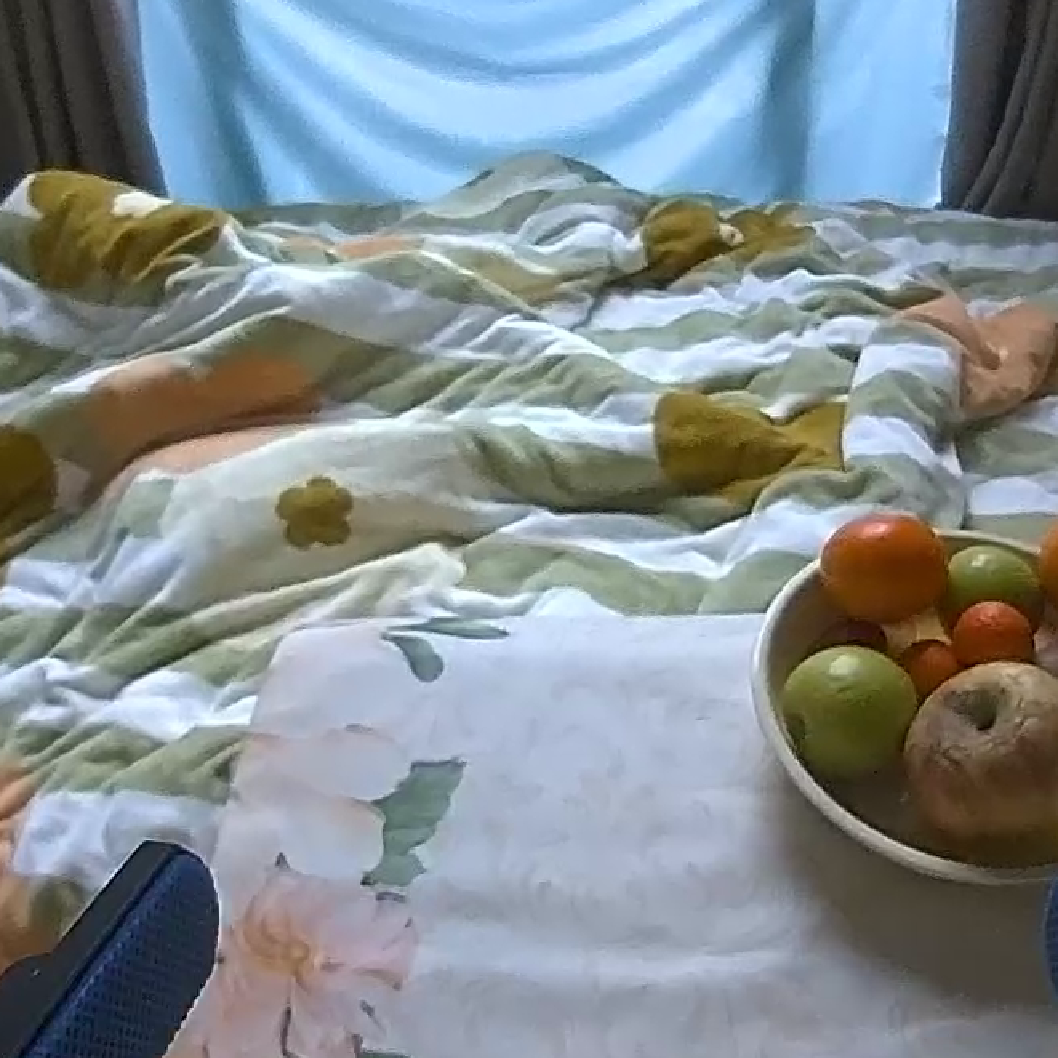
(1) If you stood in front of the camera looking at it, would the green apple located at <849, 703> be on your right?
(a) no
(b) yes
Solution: a
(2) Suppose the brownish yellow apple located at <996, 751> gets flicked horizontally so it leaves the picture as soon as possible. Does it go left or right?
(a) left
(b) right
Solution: b
